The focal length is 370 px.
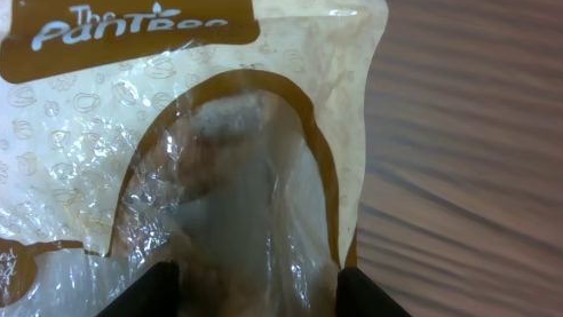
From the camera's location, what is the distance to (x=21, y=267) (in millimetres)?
104

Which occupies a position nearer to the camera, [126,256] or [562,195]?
[126,256]

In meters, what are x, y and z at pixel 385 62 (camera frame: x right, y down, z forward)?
(0.036, -0.033, 0.129)

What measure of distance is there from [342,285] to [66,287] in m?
0.076

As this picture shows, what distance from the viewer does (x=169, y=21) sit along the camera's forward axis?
0.389 ft

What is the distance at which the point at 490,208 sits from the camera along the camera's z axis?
128mm

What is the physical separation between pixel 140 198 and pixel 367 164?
0.074 m

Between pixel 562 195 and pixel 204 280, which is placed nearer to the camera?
pixel 204 280

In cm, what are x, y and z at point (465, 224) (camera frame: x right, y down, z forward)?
(6.1, 2.2, 12.6)

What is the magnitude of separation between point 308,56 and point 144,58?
52 millimetres

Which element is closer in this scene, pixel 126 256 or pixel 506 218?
pixel 126 256

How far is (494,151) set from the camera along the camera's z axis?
130mm

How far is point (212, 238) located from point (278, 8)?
77 mm

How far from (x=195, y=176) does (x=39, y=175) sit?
0.157 feet

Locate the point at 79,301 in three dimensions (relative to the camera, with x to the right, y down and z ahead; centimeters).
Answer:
(-5.6, 4.0, 10.1)

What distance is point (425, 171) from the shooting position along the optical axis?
12.7cm

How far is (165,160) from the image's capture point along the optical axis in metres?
0.112

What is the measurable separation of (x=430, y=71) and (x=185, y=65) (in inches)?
3.27

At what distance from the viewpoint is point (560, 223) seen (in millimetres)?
129

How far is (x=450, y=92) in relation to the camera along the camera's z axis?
0.130 meters

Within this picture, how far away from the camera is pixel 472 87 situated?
13.1cm
